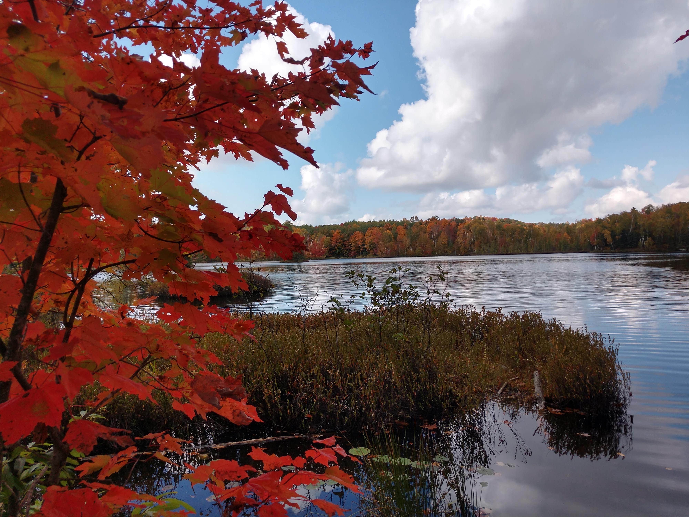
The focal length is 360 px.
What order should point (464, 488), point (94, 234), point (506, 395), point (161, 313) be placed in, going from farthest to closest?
1. point (506, 395)
2. point (464, 488)
3. point (161, 313)
4. point (94, 234)

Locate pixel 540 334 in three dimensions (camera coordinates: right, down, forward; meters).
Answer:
(4.68, 1.81, 8.49)

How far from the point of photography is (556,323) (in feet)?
30.9

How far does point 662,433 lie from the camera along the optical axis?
15.9ft

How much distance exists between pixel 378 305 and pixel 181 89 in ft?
21.6

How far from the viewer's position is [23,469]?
2.44m

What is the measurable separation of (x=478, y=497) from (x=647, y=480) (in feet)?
6.62

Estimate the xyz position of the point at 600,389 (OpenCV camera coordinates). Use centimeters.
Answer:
(395, 202, 550)

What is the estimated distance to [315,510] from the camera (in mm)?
3295

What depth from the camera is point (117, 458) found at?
2.10m

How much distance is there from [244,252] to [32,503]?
3025 mm

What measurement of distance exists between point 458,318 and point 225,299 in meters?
17.3

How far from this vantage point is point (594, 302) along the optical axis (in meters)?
16.4

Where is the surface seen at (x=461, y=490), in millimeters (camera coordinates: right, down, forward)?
(1086, 2157, 3311)

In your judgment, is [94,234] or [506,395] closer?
[94,234]

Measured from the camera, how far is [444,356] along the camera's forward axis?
6.28 metres

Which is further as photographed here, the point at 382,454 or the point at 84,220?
the point at 382,454

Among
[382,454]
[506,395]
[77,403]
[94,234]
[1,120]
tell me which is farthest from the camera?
[506,395]

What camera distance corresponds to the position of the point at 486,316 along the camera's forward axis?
10203mm

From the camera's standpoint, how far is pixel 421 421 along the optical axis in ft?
17.0

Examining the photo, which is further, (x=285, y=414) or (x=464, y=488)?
(x=285, y=414)

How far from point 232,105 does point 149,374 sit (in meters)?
1.36

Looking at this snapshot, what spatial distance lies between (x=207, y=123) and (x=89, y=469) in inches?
78.1
